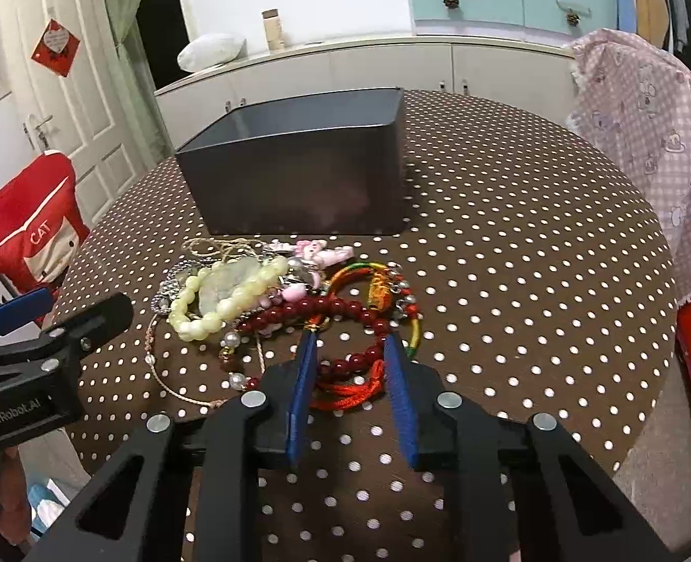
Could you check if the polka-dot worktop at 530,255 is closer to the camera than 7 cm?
No.
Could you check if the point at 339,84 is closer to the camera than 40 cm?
No.
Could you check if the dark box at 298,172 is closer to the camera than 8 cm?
No.
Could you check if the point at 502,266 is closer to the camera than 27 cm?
Yes.
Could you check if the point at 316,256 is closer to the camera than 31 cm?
Yes.
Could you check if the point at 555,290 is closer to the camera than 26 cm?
Yes.
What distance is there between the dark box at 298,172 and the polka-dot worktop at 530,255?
13.8 cm.
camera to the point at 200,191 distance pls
19.2 cm.
